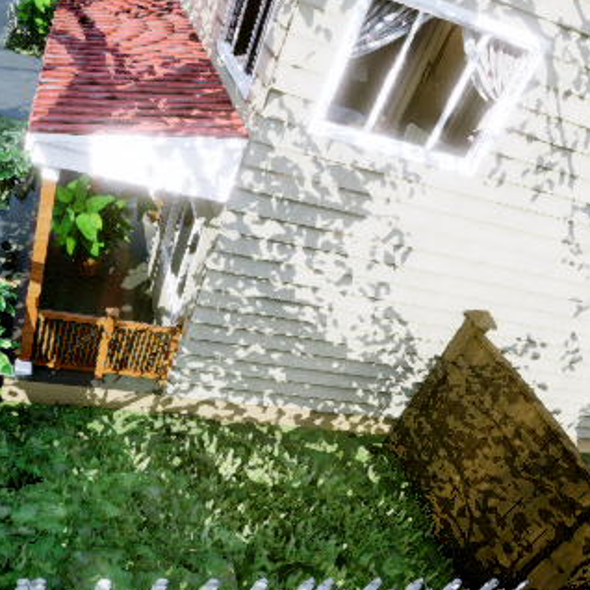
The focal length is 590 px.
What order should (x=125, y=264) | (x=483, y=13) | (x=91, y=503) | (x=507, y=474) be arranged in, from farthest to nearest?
(x=125, y=264) > (x=507, y=474) > (x=91, y=503) > (x=483, y=13)

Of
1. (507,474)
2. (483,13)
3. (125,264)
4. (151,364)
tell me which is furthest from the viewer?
(125,264)

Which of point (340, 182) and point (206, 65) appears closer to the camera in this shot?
point (340, 182)

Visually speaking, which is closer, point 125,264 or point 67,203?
point 67,203

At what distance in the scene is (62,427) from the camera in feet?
22.7

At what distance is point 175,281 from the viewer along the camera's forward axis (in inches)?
327

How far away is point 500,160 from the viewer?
680 centimetres

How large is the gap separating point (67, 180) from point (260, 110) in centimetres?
699

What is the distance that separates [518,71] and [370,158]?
160 cm

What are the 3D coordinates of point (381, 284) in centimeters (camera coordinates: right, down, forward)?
(100, -10, 739)

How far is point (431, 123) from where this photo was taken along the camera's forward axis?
11.3 m

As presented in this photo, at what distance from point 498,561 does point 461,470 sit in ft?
3.75

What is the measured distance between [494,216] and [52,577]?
6.16 meters

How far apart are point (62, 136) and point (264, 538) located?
4.88 m

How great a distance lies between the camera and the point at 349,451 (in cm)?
831

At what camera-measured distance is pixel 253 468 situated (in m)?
7.64

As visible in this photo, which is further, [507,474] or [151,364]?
[151,364]

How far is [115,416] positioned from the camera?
7397 mm

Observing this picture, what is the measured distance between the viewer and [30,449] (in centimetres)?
647

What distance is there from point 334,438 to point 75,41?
21.1 ft

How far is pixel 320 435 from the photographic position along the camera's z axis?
8.63 m

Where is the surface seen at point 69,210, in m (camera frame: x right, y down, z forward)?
(-2.99, -1.10, 7.62)

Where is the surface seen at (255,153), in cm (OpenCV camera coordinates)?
(-43, -138, 596)
